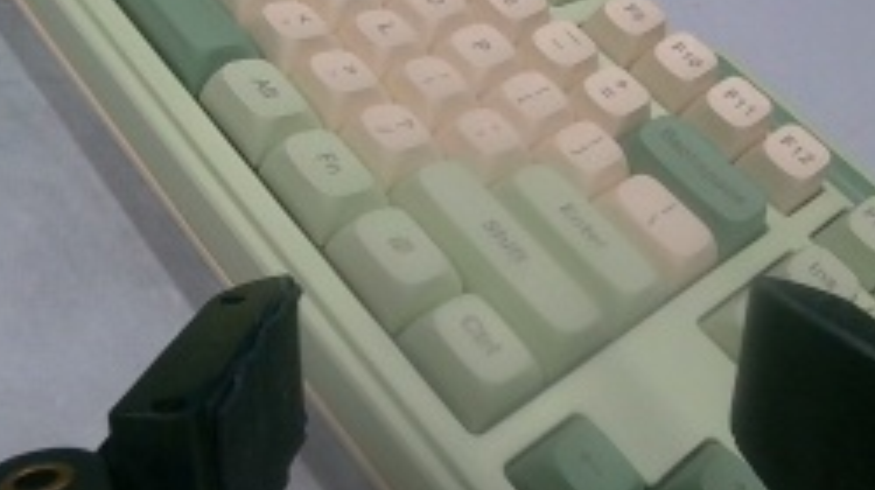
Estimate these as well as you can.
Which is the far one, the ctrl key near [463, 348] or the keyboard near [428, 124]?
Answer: The keyboard.
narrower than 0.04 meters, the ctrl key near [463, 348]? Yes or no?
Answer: Yes.
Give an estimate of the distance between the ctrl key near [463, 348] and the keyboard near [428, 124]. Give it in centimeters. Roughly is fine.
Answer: About 6 centimeters.
